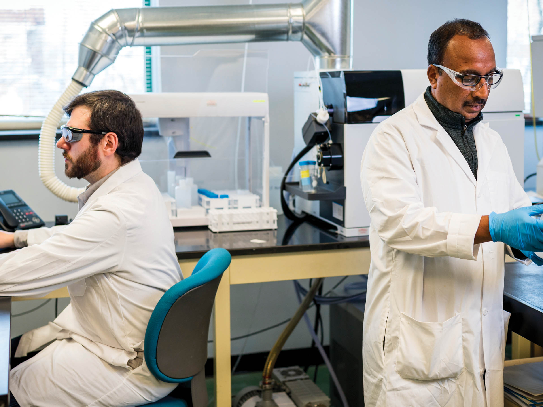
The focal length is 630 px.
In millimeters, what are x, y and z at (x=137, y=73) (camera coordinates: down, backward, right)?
(-608, -2917, -624)

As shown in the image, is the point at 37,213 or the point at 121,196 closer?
the point at 121,196

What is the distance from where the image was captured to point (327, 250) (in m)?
2.22

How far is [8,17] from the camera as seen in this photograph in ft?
8.96

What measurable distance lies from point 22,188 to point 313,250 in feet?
4.55

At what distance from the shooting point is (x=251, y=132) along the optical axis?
99.5 inches

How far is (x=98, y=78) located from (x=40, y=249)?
1.53 meters

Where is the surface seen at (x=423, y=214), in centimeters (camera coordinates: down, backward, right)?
(3, -149, 35)

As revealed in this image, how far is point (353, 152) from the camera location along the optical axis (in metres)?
2.20

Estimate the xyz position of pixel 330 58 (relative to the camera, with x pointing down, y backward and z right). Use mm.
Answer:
(-598, -2601, 243)

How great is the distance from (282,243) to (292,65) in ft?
3.65

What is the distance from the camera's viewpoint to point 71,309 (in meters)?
1.75

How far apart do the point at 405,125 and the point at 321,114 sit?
0.63m

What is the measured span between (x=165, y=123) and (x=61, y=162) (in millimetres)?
614

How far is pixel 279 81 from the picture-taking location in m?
2.98

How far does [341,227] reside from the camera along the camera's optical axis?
232cm

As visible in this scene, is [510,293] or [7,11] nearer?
[510,293]

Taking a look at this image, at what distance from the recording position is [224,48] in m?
2.66

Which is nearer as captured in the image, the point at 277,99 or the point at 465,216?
the point at 465,216

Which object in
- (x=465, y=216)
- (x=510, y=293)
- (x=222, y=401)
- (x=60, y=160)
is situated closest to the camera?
(x=465, y=216)

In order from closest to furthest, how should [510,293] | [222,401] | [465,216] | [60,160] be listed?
1. [465,216]
2. [510,293]
3. [222,401]
4. [60,160]

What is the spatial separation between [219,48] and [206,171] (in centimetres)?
53

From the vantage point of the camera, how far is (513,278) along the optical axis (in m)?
1.85
